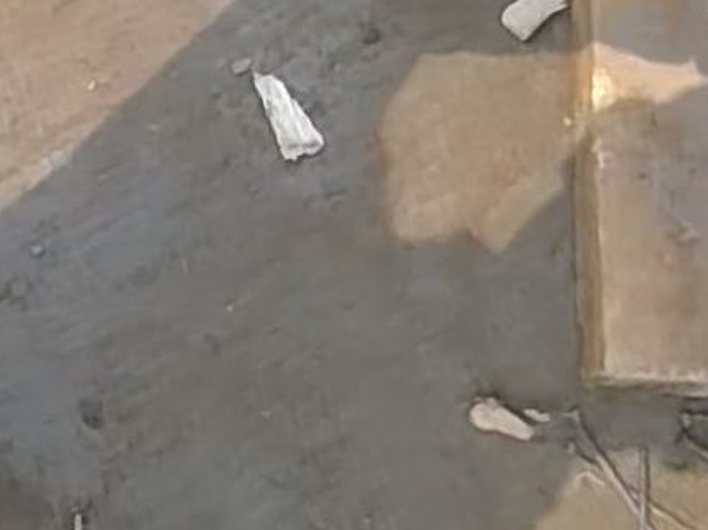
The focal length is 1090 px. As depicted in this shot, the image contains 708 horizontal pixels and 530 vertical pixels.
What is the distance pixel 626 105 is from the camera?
0.53 metres

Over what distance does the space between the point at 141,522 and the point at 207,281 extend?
117mm

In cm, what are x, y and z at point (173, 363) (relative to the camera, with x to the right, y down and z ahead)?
(-8.7, 4.7, 52.9)

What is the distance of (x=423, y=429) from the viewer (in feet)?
1.73

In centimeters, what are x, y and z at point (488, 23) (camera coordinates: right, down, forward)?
(7.3, -13.1, 58.3)

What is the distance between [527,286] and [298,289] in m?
0.12

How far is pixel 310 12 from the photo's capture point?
22.77 inches

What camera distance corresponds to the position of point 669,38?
1.764ft

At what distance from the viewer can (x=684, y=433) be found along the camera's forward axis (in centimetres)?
53.8

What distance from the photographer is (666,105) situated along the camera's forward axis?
52.8cm

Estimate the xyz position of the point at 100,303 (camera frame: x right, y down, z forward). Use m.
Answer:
(-0.125, 0.019, 0.534)

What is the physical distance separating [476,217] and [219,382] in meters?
0.15

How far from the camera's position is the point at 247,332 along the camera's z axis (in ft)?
1.76

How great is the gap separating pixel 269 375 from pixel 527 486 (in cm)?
13.3

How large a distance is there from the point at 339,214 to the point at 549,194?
109 mm

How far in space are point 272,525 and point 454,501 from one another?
0.09 m

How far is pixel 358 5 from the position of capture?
22.92 inches

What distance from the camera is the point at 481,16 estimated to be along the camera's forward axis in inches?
22.98
